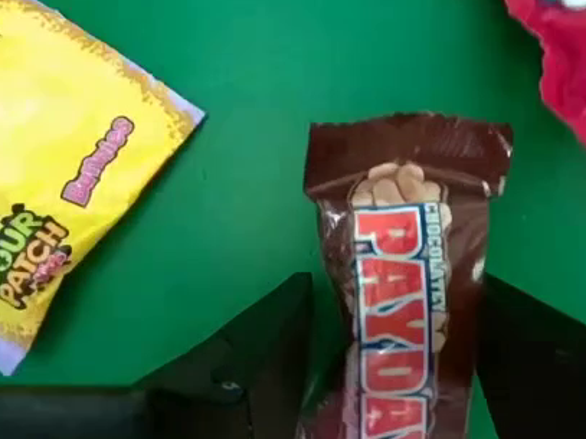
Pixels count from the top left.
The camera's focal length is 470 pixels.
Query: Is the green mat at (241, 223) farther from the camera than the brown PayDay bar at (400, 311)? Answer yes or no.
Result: yes
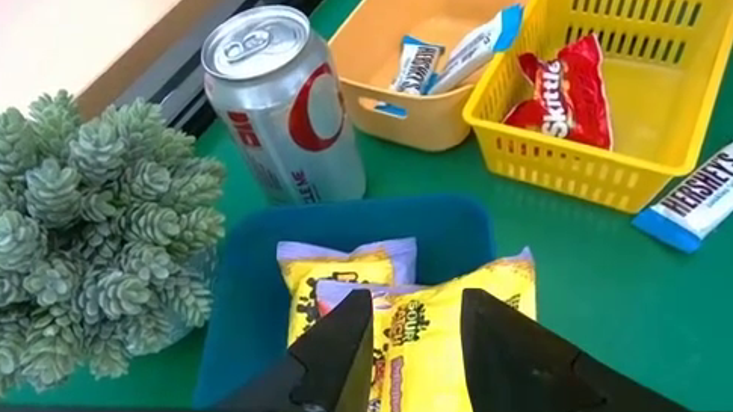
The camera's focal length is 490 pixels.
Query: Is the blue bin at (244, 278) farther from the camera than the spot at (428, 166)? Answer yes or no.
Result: no
